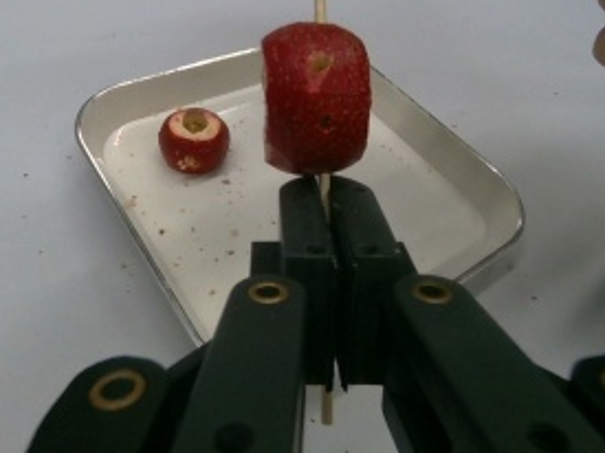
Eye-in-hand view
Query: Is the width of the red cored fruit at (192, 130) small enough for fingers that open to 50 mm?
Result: yes
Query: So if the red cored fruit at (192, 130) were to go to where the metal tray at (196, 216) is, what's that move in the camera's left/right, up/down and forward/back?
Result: 4 mm right, 35 mm down, 11 mm back
